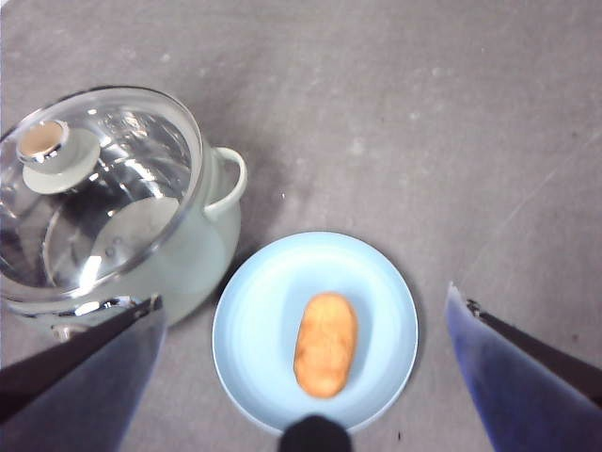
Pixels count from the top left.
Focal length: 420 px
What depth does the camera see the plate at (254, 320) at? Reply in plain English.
The camera is 0.441 meters from the plate at (254, 320).
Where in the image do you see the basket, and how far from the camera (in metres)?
I can't see the basket here.
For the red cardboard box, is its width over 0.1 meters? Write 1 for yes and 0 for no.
I can't answer that: there isn't a red cardboard box in the photo.
